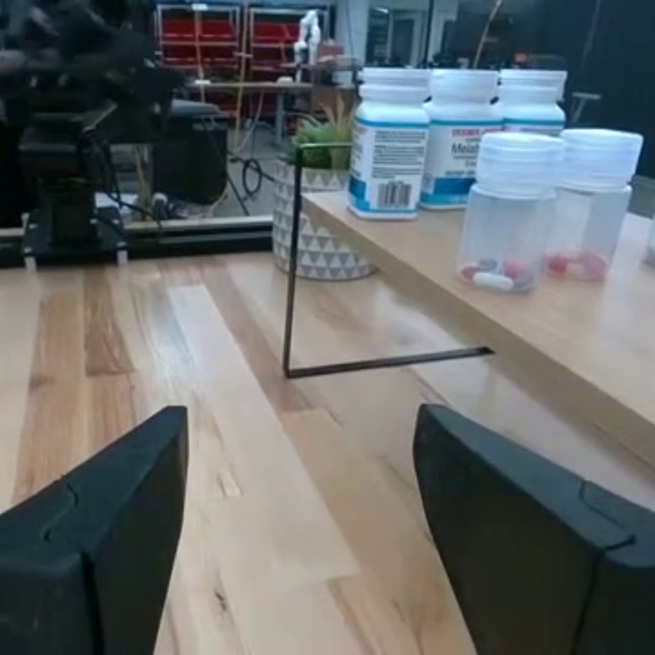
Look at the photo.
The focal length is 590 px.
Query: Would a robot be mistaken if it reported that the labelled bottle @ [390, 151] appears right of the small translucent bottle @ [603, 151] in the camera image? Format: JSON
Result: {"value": "yes"}
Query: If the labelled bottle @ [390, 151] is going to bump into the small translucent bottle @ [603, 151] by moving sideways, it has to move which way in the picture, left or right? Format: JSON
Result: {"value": "right"}
